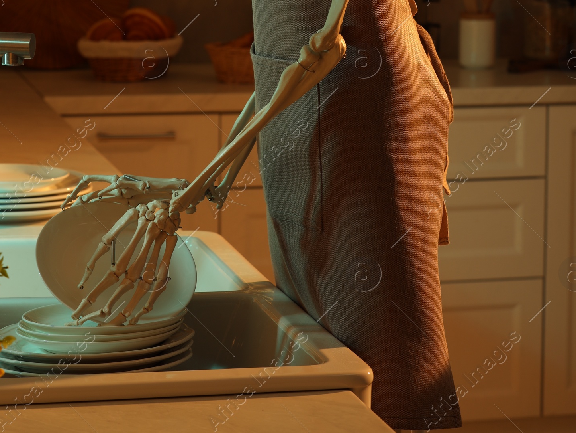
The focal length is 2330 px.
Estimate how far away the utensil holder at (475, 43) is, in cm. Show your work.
Edge pixels: (475, 12), (474, 68)
Physical size ≈ 14.0 cm
Size in pixels = √((475 - 474)² + (68 - 12)²) = 56 px
Distance from the camera = focal length × physical size / size in pixels = 2330 × 14.0 / 56 = 582.5 cm
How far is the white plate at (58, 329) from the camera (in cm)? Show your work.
Edge pixels: (20, 320), (175, 328)
Physical size ≈ 17.3 cm
Size in pixels = √((175 - 20)² + (328 - 320)²) = 155 px
Distance from the camera = focal length × physical size / size in pixels = 2330 × 17.3 / 155 = 260.1 cm
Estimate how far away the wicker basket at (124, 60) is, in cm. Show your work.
Edge pixels: (77, 48), (181, 45)
Physical size ≈ 23.7 cm
Size in pixels = √((181 - 77)² + (48 - 45)²) = 104 px
Distance from the camera = focal length × physical size / size in pixels = 2330 × 23.7 / 104 = 531.0 cm
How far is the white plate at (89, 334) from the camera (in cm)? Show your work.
Edge pixels: (15, 331), (179, 330)
Physical size ≈ 17.9 cm
Size in pixels = √((179 - 15)² + (331 - 330)²) = 164 px
Distance from the camera = focal length × physical size / size in pixels = 2330 × 17.9 / 164 = 254.3 cm
